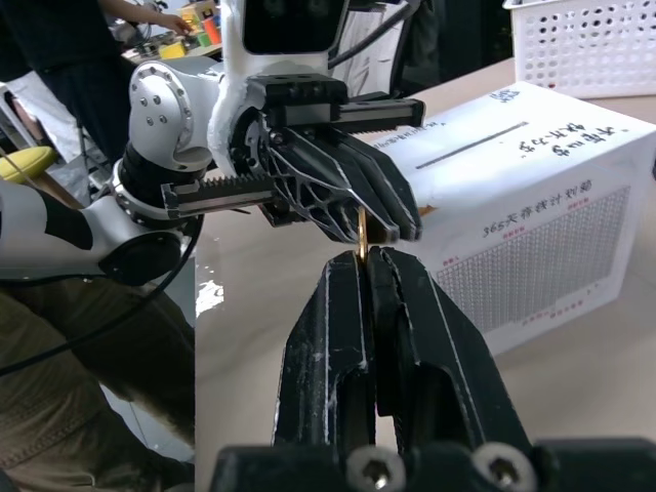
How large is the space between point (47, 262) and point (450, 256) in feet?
0.953

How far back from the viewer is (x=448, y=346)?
6.3cm

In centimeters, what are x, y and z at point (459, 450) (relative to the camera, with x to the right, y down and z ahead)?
(1.8, 2.6, 5.1)

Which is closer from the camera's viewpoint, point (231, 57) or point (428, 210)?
point (231, 57)

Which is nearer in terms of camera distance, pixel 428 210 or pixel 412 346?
pixel 412 346

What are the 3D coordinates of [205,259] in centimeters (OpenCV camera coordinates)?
(-14.9, 1.8, 51.5)

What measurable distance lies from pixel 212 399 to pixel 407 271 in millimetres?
314

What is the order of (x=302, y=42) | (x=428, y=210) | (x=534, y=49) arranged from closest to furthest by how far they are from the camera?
(x=302, y=42), (x=428, y=210), (x=534, y=49)

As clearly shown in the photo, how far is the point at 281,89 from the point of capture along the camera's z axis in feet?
0.529

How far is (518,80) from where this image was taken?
22.08 inches

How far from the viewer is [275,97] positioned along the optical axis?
16.0 centimetres

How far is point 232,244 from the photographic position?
0.515m

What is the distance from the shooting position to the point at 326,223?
5.81 inches

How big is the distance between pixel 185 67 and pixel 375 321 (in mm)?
238

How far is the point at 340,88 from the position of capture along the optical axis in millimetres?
173

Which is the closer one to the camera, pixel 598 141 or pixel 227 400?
pixel 598 141

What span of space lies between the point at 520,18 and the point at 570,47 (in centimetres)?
7.4

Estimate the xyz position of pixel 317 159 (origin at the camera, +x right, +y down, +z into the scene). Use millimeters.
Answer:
(-2, -30, 140)

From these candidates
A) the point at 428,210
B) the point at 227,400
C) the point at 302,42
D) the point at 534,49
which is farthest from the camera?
the point at 534,49

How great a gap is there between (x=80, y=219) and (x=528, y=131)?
1.108 feet

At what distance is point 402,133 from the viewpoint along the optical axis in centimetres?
30.7

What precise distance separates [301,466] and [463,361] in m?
0.029

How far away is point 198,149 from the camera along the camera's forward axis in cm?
27.9
